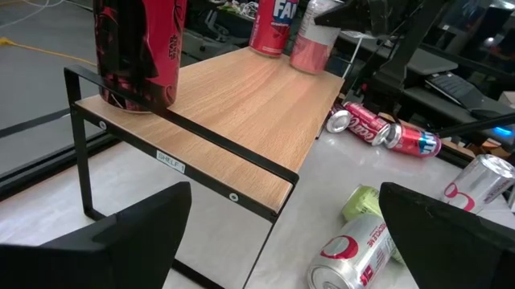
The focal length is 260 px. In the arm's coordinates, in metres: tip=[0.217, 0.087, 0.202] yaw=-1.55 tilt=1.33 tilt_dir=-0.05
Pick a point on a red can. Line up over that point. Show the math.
Red can: pixel (278, 23)
Where the gripper would land: below the image
Error right in the image ≈ 0.020 m
Error up in the image ≈ 0.409 m
Image right, in the arm's axes = (cos(yaw), sin(yaw)) = (cos(-1.55), sin(-1.55)) = (0.021, -1.000)
Image up, in the arm's axes = (-sin(yaw), cos(yaw)) = (1.000, 0.021)
Move = error right × image right + error up × image up = 0.020 × (0.021, -1.000) + 0.409 × (1.000, 0.021) = (0.409, -0.011) m
Goal = tip + move = (0.217, 0.087) + (0.409, -0.011) = (0.626, 0.076) m
Length of the move = √(0.409² + (-0.011)²) = 0.409 m
Lined up to begin with (within 0.02 m)? 0.409 ≥ 0.02, so no
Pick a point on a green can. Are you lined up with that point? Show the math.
Green can: pixel (362, 204)
Where the gripper would land: below the image
Error right in the image ≈ 0.186 m
Error up in the image ≈ 0.179 m
Image right, in the arm's axes = (cos(yaw), sin(yaw)) = (cos(-1.55), sin(-1.55)) = (0.021, -1.000)
Image up, in the arm's axes = (-sin(yaw), cos(yaw)) = (1.000, 0.021)
Move = error right × image right + error up × image up = 0.186 × (0.021, -1.000) + 0.179 × (1.000, 0.021) = (0.183, -0.182) m
Goal = tip + move = (0.217, 0.087) + (0.183, -0.182) = (0.400, -0.095) m
Length of the move = √(0.183² + (-0.182)²) = 0.258 m
Lined up (within 0.02 m)? 0.258 ≥ 0.02, so no
